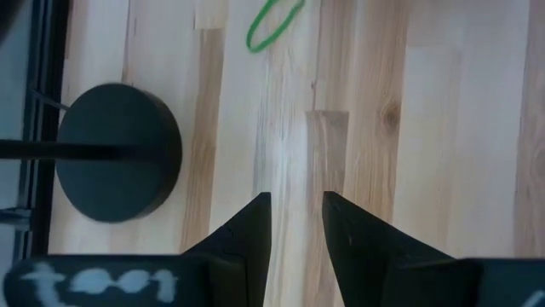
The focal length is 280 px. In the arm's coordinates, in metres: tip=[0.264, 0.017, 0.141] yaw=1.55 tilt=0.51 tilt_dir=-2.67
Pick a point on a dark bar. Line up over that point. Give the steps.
Dark bar: pixel (15, 149)
Spot straight below the gripper: (328, 192)
Error right in the image ≈ -0.227 m
Error up in the image ≈ 0.035 m
Image right, in the arm's axes = (cos(yaw), sin(yaw)) = (cos(1.55), sin(1.55)) = (0.021, 1.000)
Image up, in the arm's axes = (-sin(yaw), cos(yaw)) = (-1.000, 0.021)
Move = error right × image right + error up × image up = -0.227 × (0.021, 1.000) + 0.035 × (-1.000, 0.021) = (-0.040, -0.226) m
Goal = tip + move = (0.264, 0.017) + (-0.040, -0.226) = (0.224, -0.209) m
Distance to move = √((-0.040)² + (-0.226)²) = 0.230 m
Lined up already (within 0.02 m)? 0.230 ≥ 0.02, so no
